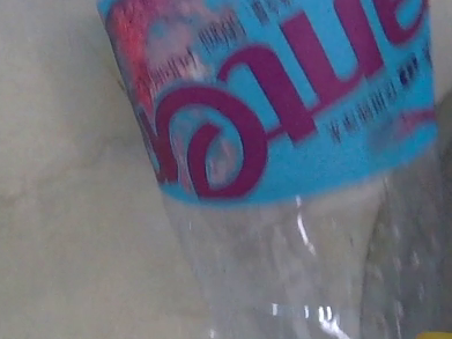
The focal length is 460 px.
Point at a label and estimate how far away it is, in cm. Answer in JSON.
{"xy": [274, 58], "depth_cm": 8.1}
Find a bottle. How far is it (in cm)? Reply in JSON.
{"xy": [269, 28], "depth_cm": 8.0}
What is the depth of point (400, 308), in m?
0.119
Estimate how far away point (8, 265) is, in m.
0.128
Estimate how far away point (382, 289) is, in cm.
11.1
